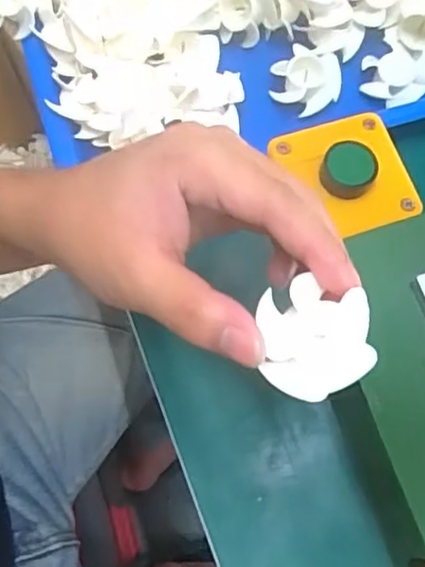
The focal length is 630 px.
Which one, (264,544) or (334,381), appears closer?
(334,381)

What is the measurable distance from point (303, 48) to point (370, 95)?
0.052m

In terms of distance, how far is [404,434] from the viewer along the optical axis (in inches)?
11.43

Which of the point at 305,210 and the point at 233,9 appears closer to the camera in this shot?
the point at 305,210

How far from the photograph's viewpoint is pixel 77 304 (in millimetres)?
549

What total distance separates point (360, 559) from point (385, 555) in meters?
0.013

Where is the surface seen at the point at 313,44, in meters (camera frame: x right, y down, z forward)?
(0.066, -0.155, 0.415)

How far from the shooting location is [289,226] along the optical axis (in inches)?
8.87

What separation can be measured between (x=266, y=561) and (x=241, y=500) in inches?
1.33

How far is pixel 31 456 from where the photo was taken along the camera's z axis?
500 mm

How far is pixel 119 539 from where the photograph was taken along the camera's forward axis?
2.911 ft

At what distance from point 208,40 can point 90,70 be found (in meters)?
0.079

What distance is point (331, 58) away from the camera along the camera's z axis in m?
0.401

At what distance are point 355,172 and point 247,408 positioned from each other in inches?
5.53

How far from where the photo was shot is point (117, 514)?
89.6 cm

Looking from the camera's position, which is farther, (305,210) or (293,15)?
(293,15)

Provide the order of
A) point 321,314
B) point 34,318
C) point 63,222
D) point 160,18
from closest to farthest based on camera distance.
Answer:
point 321,314 → point 63,222 → point 160,18 → point 34,318

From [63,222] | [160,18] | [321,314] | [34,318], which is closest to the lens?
[321,314]

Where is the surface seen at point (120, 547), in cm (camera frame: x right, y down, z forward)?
(-13.1, 37.6, 88.4)

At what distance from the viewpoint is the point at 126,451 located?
0.850m

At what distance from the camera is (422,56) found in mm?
404

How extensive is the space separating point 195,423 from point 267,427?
4.1 centimetres

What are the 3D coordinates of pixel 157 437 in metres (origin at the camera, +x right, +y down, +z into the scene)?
(-0.073, 0.206, 0.836)
